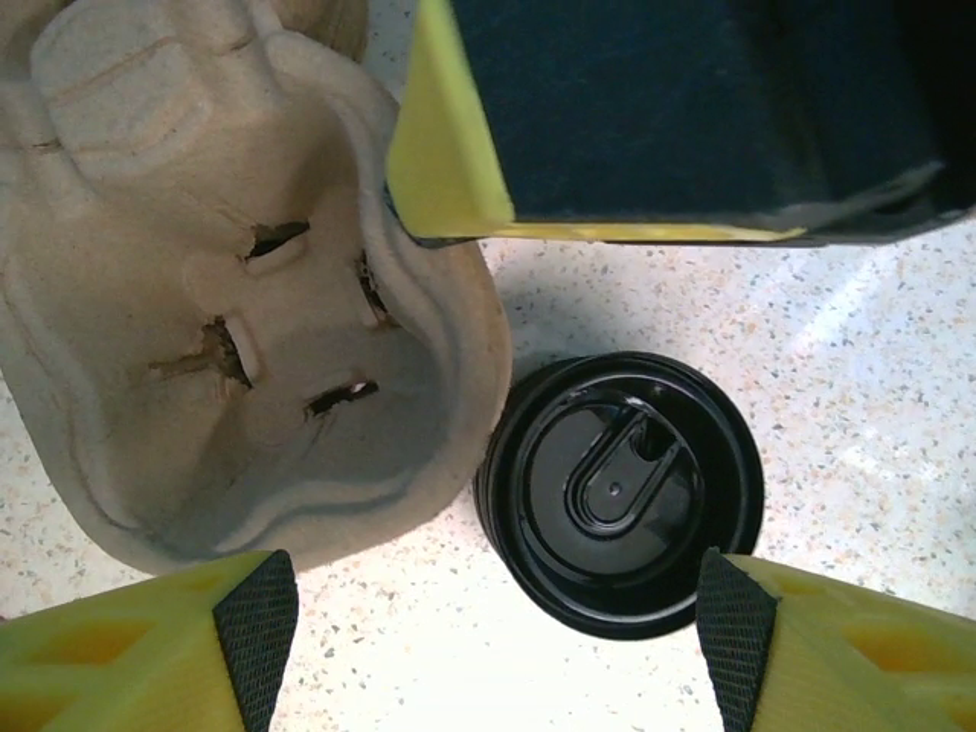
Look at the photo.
The gripper's remaining advance to be level with the moulded pulp cup carrier at pixel (x=260, y=305) is 8 cm.
In the left-right direction, the moulded pulp cup carrier at pixel (x=260, y=305) is displaced from the claw by 7 cm left.
